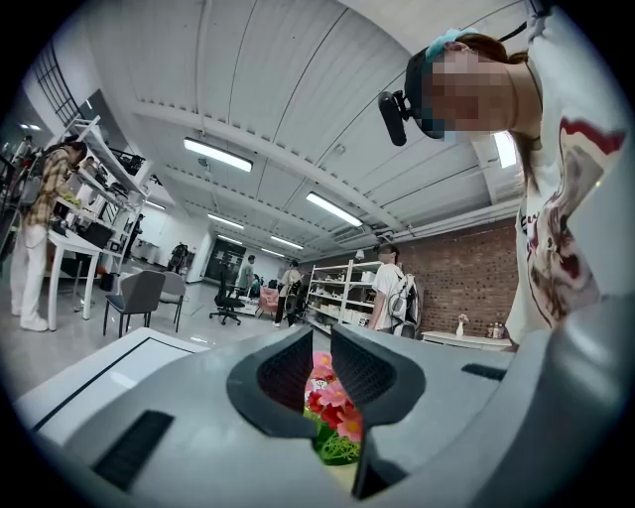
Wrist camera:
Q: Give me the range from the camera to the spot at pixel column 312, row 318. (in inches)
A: 179.5 inches
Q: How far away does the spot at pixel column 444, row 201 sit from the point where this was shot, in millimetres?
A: 2174 millimetres
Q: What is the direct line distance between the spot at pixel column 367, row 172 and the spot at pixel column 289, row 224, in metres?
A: 3.142 metres
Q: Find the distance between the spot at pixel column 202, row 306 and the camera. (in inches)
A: 116.8 inches
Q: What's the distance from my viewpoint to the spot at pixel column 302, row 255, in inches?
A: 239.4 inches
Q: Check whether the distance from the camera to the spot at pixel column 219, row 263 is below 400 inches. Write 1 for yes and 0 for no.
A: 1
